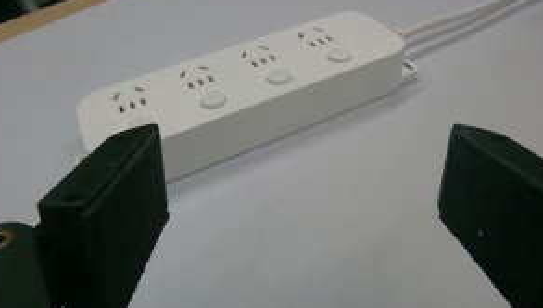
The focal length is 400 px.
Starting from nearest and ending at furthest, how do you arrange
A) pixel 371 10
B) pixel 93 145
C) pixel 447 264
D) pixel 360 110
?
pixel 447 264 < pixel 93 145 < pixel 360 110 < pixel 371 10

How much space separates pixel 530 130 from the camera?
23.3 cm

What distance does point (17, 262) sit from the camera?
0.067m

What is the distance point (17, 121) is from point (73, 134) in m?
0.054

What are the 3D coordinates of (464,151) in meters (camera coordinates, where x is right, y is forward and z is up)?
(0.047, 0.097, 0.001)

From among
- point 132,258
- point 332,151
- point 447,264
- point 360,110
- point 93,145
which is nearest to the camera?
point 132,258

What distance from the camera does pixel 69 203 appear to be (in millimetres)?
72

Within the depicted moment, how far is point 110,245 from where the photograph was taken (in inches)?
3.11

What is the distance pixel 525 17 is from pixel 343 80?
0.637 ft

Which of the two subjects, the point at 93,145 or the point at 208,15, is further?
the point at 208,15

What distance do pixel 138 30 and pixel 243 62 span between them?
169 mm

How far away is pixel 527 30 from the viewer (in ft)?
1.025

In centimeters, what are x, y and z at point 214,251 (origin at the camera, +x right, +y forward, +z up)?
(-2.8, 19.4, -4.7)

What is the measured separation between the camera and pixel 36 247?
7.2 centimetres

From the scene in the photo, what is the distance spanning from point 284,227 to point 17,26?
1.307 ft

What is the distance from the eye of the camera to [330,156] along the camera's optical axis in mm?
233

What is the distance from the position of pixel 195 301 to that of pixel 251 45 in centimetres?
17.0

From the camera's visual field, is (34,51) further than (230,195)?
Yes

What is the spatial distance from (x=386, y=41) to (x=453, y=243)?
13.7 centimetres

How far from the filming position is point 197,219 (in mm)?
210

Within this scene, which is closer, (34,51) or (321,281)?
(321,281)

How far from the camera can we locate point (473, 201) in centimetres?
9.4

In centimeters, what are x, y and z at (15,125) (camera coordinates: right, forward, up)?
(-18.2, 28.8, 2.0)
